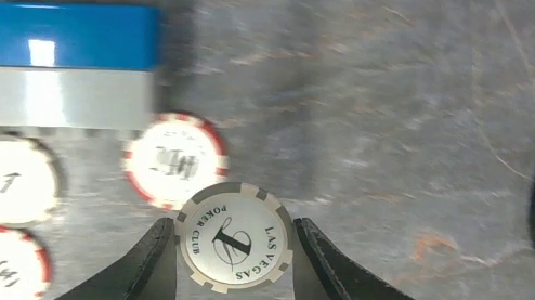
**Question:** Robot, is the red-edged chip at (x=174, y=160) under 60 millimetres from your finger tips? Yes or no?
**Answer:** Yes

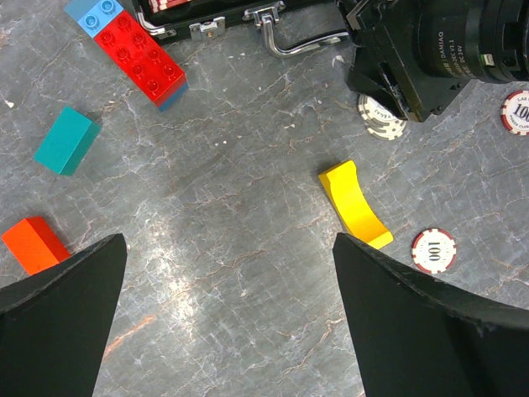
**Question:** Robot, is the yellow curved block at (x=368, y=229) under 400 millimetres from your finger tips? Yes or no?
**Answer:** Yes

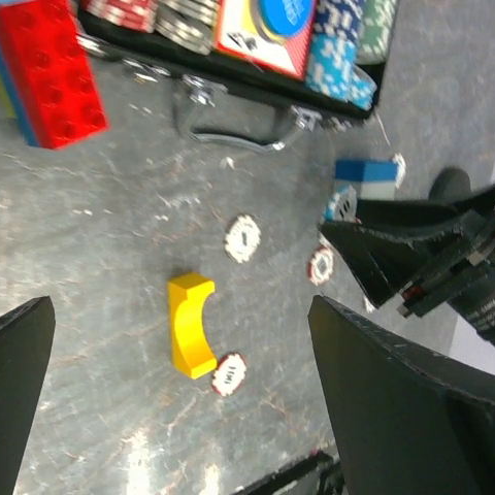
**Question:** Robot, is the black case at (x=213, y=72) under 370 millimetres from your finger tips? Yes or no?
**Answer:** Yes

